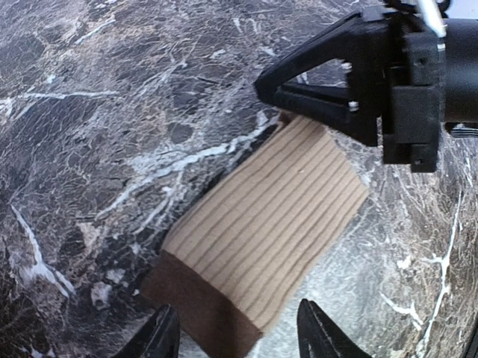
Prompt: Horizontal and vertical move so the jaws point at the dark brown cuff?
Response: The gripper is lined up with the dark brown cuff once it moves 0.008 meters left and 0.037 meters down.

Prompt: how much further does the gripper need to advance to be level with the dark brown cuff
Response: The along-axis distance from the fingertips to the dark brown cuff works out to 0.016 meters.

